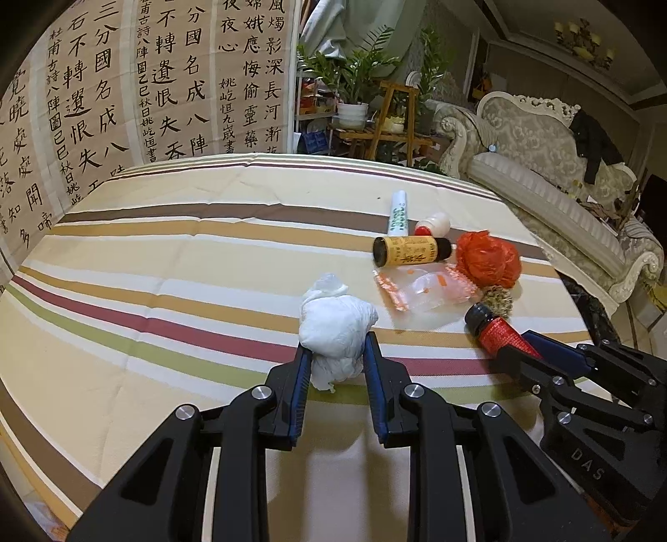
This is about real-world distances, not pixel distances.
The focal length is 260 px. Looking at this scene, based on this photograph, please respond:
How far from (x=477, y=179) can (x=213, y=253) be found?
5.427ft

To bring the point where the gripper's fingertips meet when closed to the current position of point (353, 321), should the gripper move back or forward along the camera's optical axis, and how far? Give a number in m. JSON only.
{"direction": "back", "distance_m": 0.021}

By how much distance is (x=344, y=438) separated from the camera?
0.372 feet

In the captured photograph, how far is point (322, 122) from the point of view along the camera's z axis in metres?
1.279

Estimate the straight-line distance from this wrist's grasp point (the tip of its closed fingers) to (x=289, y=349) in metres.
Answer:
0.034

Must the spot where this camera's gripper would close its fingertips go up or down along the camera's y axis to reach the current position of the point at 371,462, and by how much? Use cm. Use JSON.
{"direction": "down", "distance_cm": 5.8}

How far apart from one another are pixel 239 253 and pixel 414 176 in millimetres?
301

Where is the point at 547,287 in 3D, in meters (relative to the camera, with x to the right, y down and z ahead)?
(0.233, 0.008, 0.212)

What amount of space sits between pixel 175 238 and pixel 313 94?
1.561m

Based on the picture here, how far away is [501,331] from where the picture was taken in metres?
0.139

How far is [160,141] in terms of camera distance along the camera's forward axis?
1.978 feet

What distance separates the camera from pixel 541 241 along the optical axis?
1.221 m

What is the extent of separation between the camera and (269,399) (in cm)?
7.3

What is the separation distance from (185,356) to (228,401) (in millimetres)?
41

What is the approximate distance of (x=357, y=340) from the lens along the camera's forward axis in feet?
0.357

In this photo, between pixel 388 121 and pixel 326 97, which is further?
pixel 326 97

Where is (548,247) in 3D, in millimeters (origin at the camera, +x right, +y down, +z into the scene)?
(1338, -205, 1196)

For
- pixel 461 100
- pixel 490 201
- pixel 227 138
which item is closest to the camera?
pixel 490 201

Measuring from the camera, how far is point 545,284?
215 mm

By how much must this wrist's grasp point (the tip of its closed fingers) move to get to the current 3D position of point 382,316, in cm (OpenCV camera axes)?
(3.2, -1.0, 4.2)

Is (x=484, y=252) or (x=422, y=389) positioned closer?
(x=422, y=389)

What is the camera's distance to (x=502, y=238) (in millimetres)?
268

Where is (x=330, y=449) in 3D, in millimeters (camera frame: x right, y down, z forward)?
(-3, 85, 109)

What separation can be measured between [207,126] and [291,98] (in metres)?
0.373

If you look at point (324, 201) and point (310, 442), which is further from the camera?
point (324, 201)

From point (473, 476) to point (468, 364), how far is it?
4.27 inches

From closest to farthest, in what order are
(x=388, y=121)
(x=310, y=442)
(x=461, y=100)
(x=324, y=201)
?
(x=310, y=442), (x=324, y=201), (x=388, y=121), (x=461, y=100)
